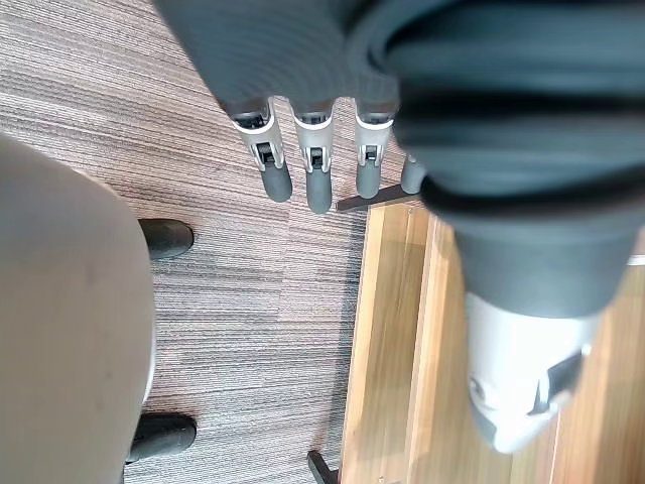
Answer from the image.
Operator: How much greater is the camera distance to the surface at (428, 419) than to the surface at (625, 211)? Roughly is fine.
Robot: 34 cm
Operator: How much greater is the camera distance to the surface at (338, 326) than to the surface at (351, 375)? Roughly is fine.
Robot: 9 cm
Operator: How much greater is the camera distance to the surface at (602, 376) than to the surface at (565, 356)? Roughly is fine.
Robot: 18 cm
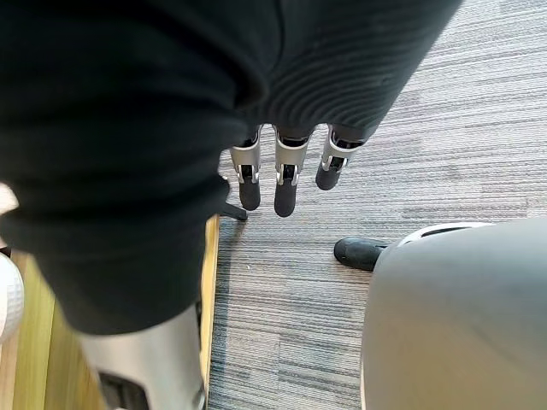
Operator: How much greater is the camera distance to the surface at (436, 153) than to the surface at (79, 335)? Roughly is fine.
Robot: 45 cm
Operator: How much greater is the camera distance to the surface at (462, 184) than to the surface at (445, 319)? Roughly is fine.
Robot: 38 cm
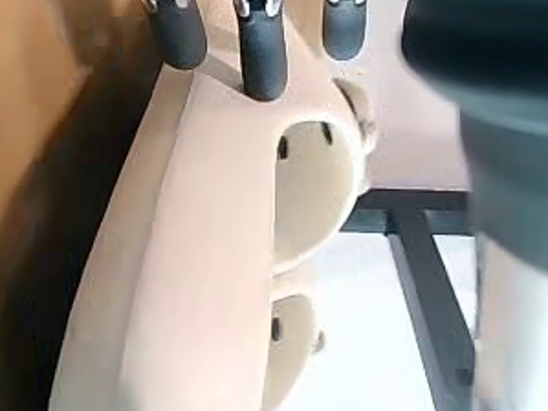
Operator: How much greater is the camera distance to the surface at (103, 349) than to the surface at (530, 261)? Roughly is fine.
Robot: 3 cm
